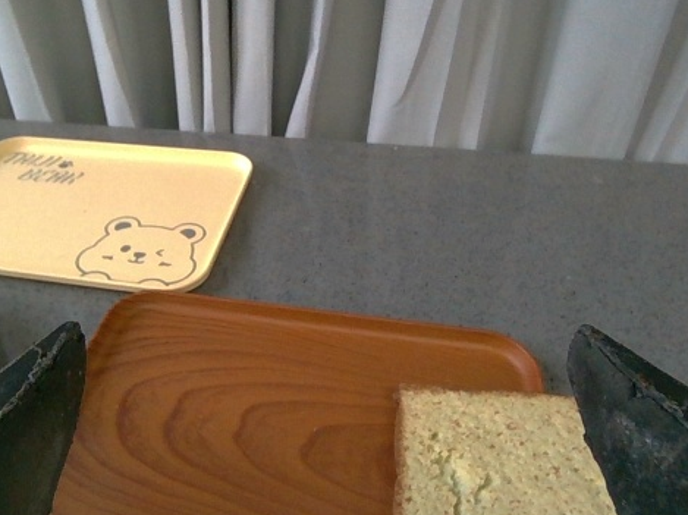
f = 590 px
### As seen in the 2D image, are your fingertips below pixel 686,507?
no

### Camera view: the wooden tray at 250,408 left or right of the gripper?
left

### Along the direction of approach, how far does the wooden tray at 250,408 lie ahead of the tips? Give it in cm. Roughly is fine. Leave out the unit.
18

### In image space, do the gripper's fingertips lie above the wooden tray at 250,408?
yes

